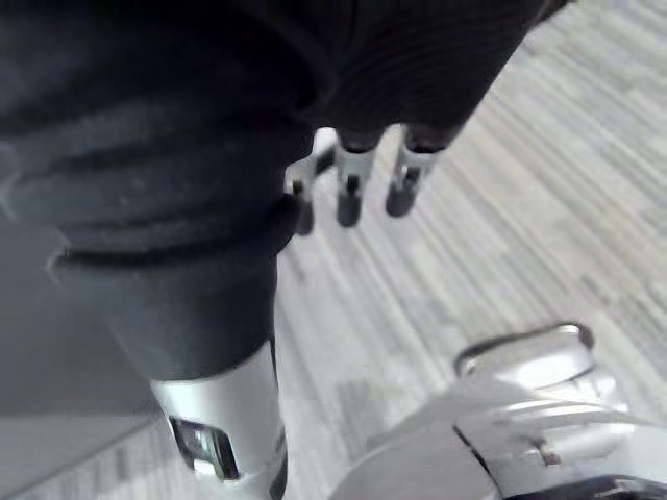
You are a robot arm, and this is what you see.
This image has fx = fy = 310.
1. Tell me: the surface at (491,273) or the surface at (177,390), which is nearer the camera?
surface at (177,390)
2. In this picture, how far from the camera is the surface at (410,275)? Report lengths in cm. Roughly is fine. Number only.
66
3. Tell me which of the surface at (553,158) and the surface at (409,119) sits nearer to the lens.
surface at (409,119)
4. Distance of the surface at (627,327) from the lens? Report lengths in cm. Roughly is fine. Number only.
50
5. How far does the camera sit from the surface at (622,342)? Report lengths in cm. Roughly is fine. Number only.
50
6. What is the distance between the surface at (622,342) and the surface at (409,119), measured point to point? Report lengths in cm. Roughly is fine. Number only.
64
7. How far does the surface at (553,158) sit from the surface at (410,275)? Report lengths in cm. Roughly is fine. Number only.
37
